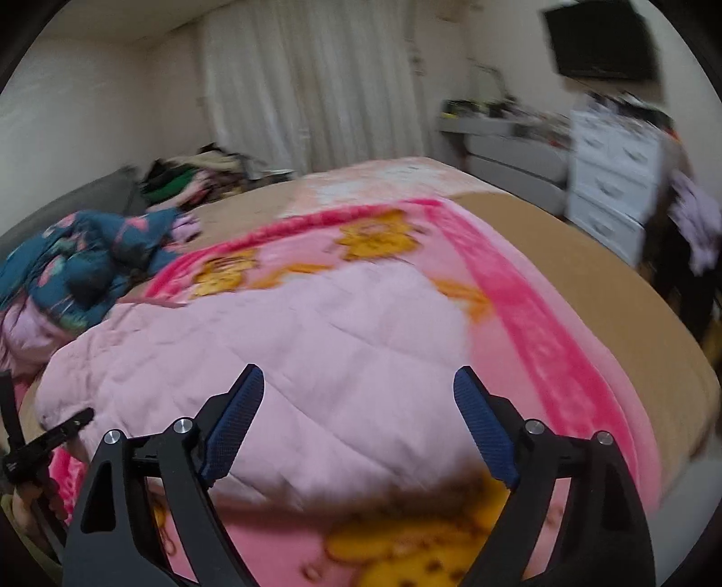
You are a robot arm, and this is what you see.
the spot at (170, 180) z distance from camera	1.71 m.
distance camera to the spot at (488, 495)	0.17 m.
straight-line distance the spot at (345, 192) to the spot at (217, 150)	2.08 m.
